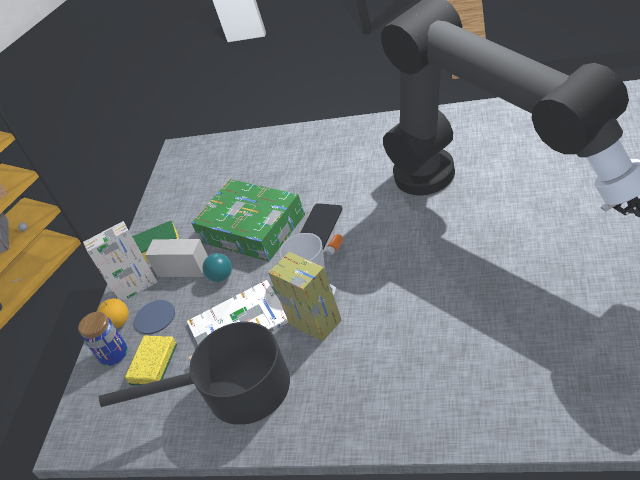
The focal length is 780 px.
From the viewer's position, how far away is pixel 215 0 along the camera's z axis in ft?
12.13

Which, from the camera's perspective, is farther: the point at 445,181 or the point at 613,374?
the point at 445,181

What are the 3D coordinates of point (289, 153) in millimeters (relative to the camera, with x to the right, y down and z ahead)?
(-78, -221, 1998)

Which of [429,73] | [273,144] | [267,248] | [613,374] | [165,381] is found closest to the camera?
[613,374]

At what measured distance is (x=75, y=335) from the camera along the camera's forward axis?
2.65 meters

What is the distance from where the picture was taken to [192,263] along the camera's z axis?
5.646ft

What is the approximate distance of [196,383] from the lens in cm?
143.8

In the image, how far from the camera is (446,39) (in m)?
1.42

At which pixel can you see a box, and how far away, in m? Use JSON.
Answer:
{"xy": [120, 261], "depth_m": 1.691}

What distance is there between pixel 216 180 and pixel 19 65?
273.8 cm

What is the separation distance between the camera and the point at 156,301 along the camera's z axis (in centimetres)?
172.1

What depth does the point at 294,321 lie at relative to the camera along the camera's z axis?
1.56 m

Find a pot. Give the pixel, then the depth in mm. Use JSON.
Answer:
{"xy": [228, 373], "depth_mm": 1530}

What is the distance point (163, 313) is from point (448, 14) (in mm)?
852

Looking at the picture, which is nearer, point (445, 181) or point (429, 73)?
point (429, 73)

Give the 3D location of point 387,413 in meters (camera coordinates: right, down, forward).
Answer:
(0.120, 0.308, 1.385)

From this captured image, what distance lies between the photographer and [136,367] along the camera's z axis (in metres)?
1.57

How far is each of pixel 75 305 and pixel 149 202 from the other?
933 mm

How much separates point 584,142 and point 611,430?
0.47m
